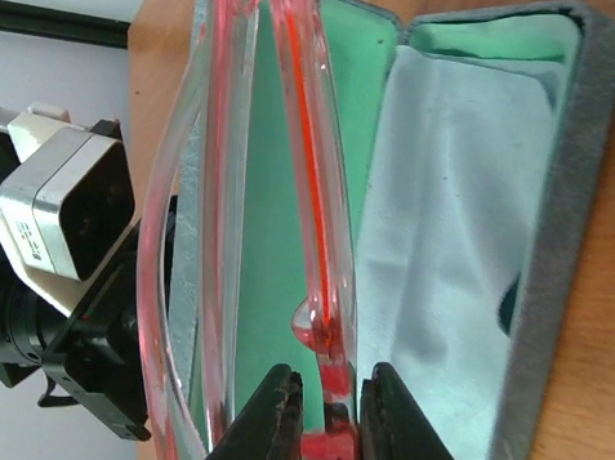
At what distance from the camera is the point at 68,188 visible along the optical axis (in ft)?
0.547

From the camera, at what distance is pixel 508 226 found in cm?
13.8

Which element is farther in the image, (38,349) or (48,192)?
(38,349)

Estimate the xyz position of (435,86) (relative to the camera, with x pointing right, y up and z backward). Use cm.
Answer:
(4.1, 4.6, -16.0)

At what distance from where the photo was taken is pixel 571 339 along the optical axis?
0.416 feet

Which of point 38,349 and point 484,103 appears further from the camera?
point 38,349

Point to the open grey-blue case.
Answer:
[570,226]

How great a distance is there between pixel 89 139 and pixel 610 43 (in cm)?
16.6

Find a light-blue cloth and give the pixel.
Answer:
(454,240)

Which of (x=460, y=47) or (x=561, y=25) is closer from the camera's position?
(x=561, y=25)

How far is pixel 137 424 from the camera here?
0.715ft

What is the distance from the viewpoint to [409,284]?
0.170 m

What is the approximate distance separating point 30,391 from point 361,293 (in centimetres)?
59.0

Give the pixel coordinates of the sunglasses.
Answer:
(312, 201)

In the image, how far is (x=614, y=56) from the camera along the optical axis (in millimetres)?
110

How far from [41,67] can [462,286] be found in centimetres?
65.9

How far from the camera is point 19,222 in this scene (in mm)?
170

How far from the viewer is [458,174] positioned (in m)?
0.152

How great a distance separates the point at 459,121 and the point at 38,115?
0.159 meters

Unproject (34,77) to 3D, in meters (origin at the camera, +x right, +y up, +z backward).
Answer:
(-0.344, 0.191, -0.634)
